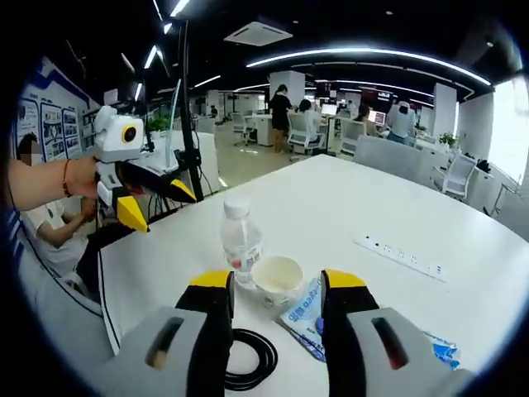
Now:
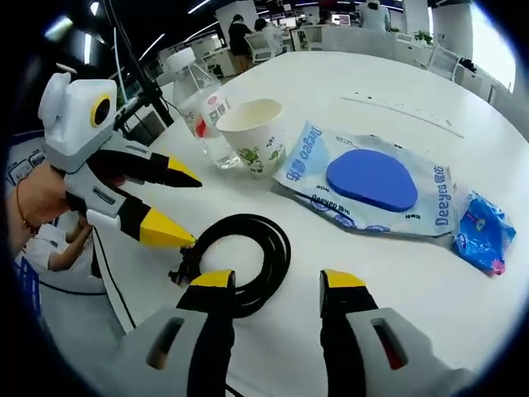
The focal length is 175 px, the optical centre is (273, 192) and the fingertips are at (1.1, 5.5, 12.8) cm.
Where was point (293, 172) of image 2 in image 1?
[294, 315]
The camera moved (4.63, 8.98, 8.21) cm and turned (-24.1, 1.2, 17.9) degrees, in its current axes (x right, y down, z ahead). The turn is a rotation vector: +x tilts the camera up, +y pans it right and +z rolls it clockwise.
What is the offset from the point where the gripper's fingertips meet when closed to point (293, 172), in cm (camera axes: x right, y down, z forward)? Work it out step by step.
Match in image 1: (294, 315)
Lens distortion: too large to triangulate
Depth by eye ≈ 19.5 cm
Right of the camera = (x − centre x) × depth ÷ focal length = (293 − 273) × 19.5 ÷ 175 = 2.2 cm
Down from the camera = (y − centre y) × depth ÷ focal length = (172 − 192) × 19.5 ÷ 175 = -2.2 cm
Offset = (right, down, depth) − fingertips = (2.2, -2.2, 19.5) − (1.1, 5.5, 12.8) = (1.1, -7.7, 6.7) cm
If I closed now, would that point be between the fingertips? no
